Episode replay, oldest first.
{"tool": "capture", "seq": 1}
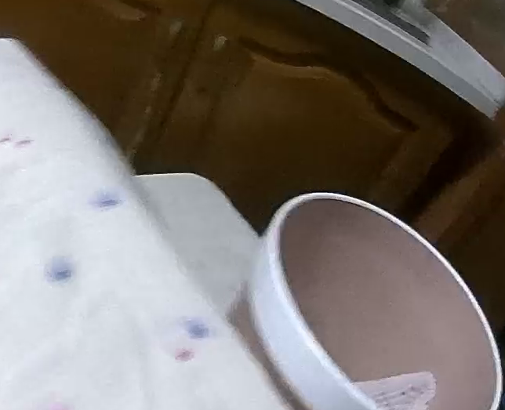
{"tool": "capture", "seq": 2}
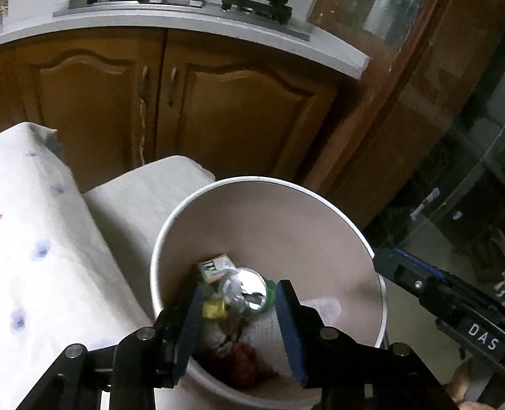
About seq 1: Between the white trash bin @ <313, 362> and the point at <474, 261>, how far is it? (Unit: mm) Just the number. 654
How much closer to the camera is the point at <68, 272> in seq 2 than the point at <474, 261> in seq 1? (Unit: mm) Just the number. 641
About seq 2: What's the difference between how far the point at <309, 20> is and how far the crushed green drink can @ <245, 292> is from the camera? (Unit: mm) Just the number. 592
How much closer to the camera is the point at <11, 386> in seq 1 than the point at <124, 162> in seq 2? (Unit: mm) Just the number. 530
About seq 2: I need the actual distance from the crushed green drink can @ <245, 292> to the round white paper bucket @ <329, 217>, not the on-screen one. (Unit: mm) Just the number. 117
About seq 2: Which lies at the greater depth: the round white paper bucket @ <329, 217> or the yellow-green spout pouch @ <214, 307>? round white paper bucket
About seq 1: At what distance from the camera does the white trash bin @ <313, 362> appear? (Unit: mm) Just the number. 239
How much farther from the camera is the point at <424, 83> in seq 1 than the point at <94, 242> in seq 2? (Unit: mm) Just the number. 560
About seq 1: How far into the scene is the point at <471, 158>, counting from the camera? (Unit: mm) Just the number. 815
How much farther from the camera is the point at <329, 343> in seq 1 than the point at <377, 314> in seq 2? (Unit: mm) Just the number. 258
